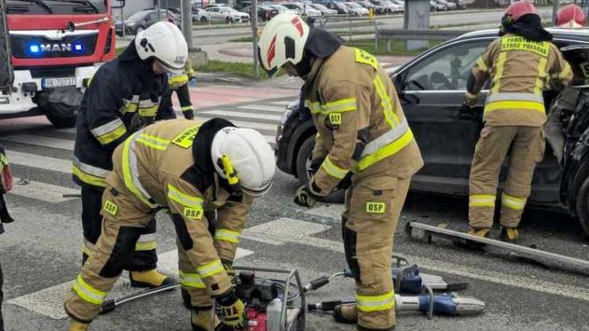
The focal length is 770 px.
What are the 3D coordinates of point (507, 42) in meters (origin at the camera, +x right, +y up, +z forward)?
(1.72, 0.99, 6.16)

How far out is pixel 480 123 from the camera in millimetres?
6695

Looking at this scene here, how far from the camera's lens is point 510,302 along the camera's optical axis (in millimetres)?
5071

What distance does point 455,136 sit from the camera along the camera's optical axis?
22.6 feet

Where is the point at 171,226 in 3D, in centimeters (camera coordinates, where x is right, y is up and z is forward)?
(-111, -54, 699)

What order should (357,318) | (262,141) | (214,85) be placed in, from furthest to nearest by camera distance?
(214,85), (357,318), (262,141)

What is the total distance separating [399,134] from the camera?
446 centimetres

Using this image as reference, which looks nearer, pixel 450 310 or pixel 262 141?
pixel 262 141

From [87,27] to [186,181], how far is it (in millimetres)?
8587

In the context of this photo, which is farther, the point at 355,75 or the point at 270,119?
the point at 270,119

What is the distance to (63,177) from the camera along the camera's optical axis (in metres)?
9.08

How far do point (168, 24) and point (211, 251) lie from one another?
2080mm

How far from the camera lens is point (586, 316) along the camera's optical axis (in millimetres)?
4798

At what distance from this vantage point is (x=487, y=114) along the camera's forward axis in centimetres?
615

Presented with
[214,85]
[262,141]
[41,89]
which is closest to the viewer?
[262,141]

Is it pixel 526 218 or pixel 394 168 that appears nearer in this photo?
pixel 394 168

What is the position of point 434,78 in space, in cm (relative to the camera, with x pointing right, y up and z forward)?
(132, 82, 721)

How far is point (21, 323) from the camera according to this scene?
4877mm

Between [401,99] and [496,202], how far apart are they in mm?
1295

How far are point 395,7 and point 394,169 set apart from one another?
2491 inches

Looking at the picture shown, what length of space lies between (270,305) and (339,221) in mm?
3118

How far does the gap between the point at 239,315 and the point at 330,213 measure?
347 centimetres

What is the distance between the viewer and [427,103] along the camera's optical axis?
707 centimetres
